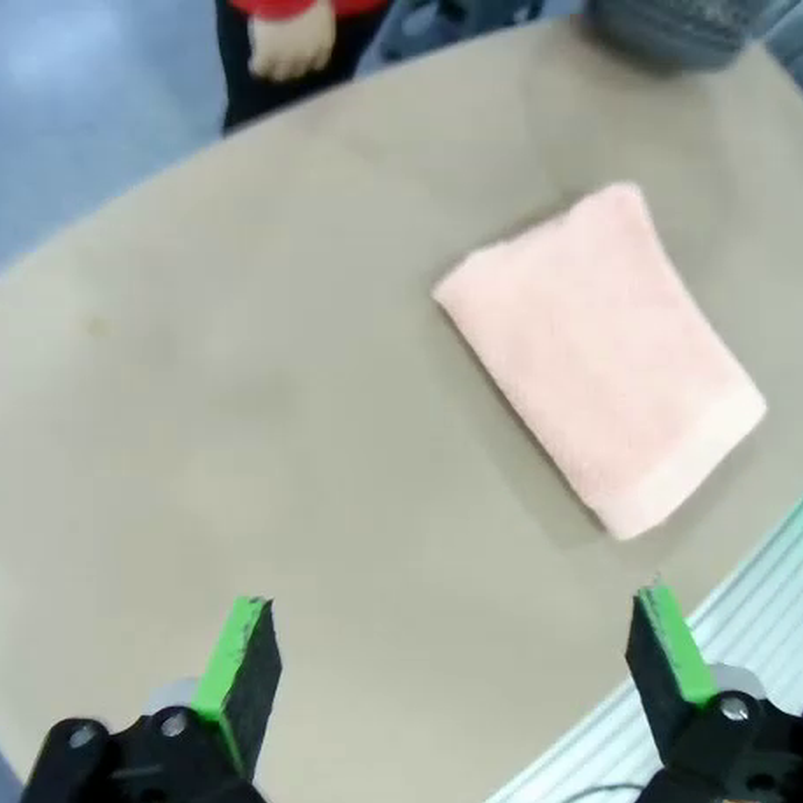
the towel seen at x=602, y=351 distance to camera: 20 in.
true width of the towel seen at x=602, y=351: 10 in.
